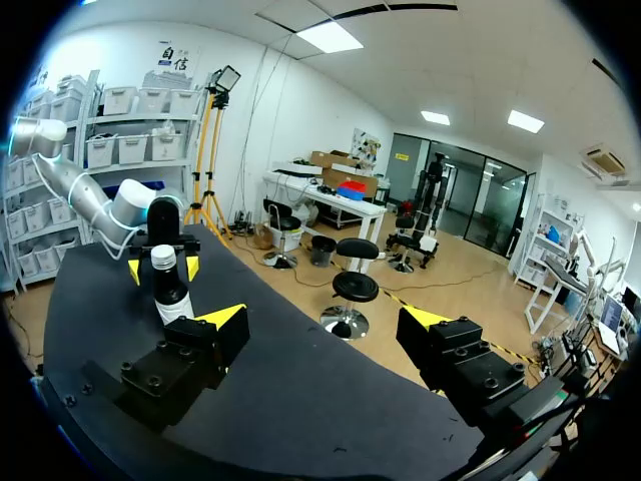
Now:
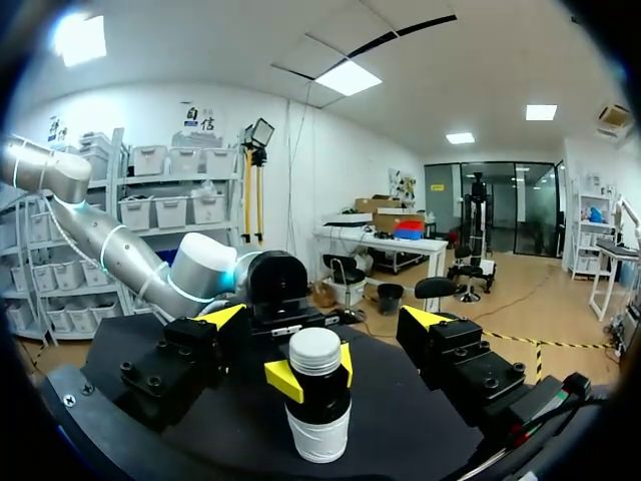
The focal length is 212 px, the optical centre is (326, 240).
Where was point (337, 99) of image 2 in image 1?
[315, 54]
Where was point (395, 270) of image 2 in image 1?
[338, 225]
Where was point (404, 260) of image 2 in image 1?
[347, 217]
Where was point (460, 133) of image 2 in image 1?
[436, 113]
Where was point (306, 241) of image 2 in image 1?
[256, 183]
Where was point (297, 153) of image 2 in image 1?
[263, 99]
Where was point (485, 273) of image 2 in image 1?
[423, 248]
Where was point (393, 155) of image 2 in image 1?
[363, 116]
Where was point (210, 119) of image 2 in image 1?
[184, 60]
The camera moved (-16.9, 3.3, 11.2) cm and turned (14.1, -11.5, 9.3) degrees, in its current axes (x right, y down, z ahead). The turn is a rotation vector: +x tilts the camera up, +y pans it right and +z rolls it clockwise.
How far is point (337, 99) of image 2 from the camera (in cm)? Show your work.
In image 1: (315, 54)
Lens distortion: too large to triangulate
Depth ≈ 230.4 cm
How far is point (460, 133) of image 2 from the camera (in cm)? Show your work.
In image 1: (436, 113)
Lens distortion: too large to triangulate
Depth ≈ 279.7 cm
